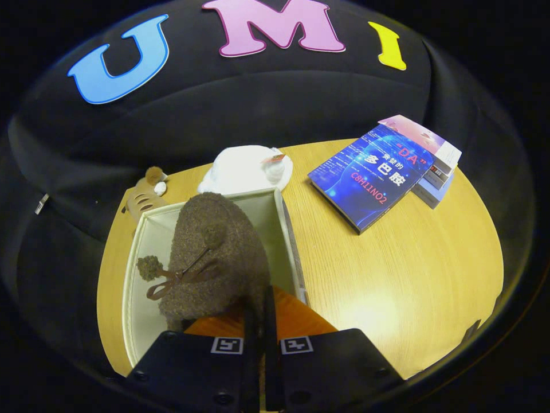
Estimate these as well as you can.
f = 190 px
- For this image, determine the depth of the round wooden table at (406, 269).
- 259 millimeters
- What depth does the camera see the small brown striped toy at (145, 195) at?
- 423 millimeters
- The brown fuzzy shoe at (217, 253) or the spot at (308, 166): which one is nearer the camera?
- The brown fuzzy shoe at (217, 253)
